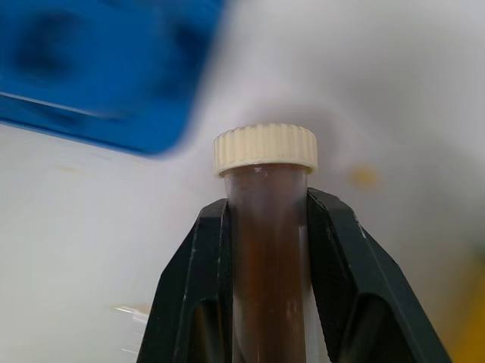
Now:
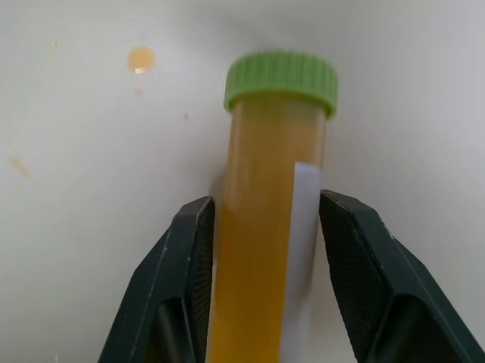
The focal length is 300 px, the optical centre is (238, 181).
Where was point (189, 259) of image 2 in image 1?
on the gripper
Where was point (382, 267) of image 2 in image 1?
on the gripper
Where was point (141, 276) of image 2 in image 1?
on the gripper
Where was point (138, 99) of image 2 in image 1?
hidden
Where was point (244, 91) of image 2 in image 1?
moved
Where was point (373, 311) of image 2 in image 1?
on the gripper
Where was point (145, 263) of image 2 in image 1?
on the gripper
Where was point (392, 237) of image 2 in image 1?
on the gripper
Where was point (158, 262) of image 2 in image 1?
on the gripper
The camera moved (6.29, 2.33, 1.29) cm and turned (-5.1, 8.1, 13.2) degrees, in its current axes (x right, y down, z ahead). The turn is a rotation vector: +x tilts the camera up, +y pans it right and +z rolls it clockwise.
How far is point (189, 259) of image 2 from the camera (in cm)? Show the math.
Same point in image 1: it moves with the camera, so can't triangulate
Depth by eye: about 6.5 cm
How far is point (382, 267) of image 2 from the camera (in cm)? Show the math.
Same point in image 1: it moves with the camera, so can't triangulate
Depth by eye: about 6.2 cm
